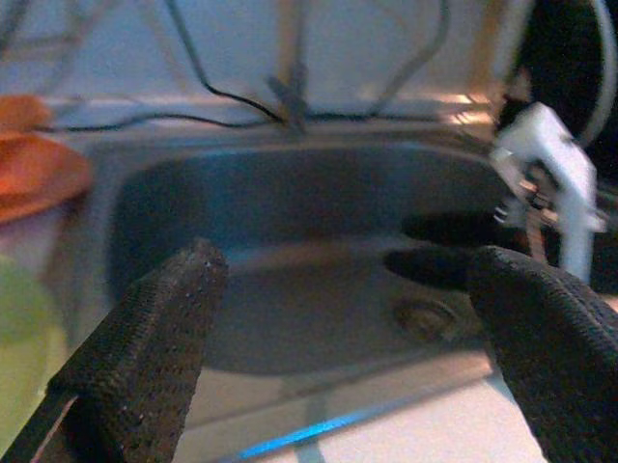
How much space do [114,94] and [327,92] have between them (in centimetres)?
28.5

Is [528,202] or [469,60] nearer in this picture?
[528,202]

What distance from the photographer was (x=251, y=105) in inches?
20.45

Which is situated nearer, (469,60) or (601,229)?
(601,229)

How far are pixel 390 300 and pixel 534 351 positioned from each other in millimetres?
456

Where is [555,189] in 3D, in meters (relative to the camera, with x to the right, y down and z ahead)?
(0.115, -0.020, 0.184)

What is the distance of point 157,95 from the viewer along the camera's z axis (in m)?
0.486

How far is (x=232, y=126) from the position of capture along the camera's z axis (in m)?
0.524

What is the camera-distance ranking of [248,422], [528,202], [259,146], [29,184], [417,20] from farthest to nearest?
1. [417,20]
2. [259,146]
3. [29,184]
4. [528,202]
5. [248,422]

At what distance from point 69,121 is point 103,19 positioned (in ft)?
0.402

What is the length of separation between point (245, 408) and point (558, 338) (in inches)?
5.34

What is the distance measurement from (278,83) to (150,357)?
45.5 cm

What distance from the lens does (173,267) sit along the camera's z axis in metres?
0.081

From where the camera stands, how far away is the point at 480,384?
0.609ft

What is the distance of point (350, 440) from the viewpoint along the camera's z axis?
6.27 inches

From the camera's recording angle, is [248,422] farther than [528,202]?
No

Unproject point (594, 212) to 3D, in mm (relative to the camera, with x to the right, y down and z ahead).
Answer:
(134, -9, 184)

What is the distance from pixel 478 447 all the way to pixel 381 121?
0.517 meters

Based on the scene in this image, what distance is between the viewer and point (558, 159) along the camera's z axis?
0.590ft

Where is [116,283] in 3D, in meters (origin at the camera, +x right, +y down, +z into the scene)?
(-0.132, 0.035, 0.263)

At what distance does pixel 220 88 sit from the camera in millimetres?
496

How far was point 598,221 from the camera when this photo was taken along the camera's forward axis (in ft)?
0.618

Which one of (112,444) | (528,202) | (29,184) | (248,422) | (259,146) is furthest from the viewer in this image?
(259,146)
